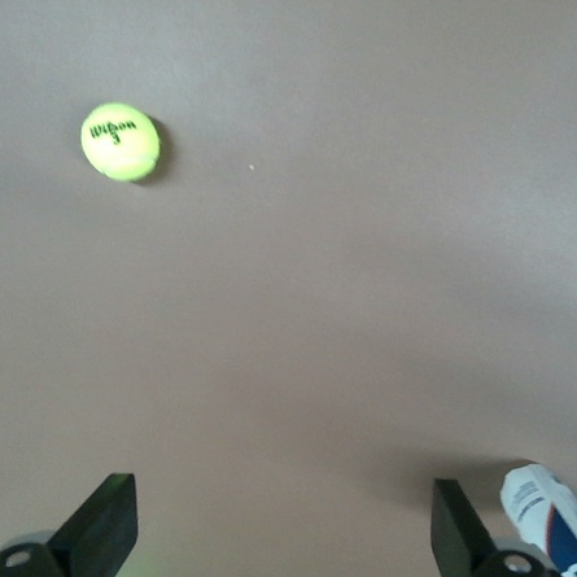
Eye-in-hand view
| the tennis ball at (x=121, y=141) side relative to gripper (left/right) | left |
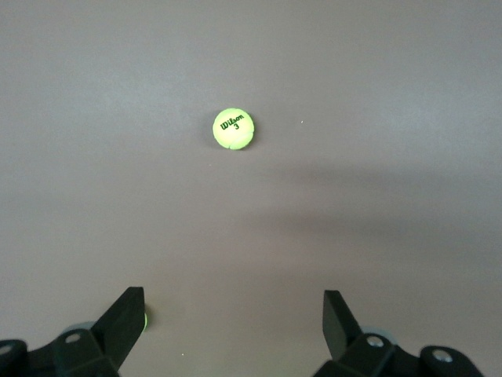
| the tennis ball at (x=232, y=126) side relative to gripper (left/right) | left |
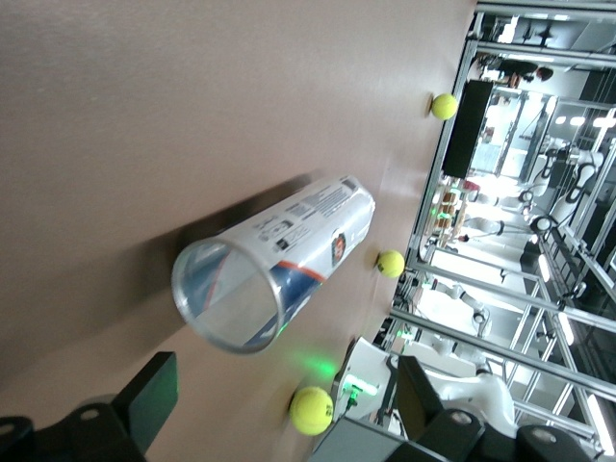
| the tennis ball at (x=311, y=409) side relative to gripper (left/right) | right |
